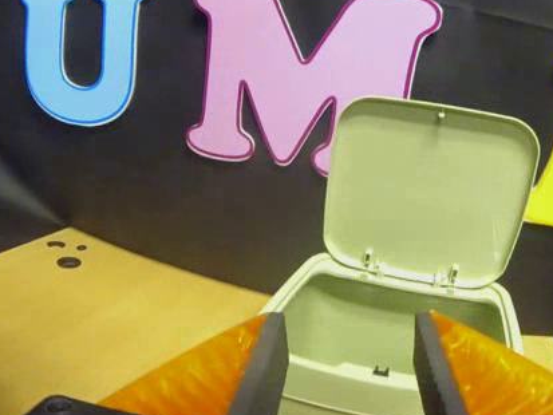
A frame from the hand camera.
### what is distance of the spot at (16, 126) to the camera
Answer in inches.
About 31 inches

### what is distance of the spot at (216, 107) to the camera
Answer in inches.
About 25 inches

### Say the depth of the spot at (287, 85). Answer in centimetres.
About 57 centimetres

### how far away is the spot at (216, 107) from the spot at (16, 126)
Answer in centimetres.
About 51 centimetres

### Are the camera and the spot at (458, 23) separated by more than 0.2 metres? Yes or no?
Yes

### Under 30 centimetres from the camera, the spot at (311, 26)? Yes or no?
No

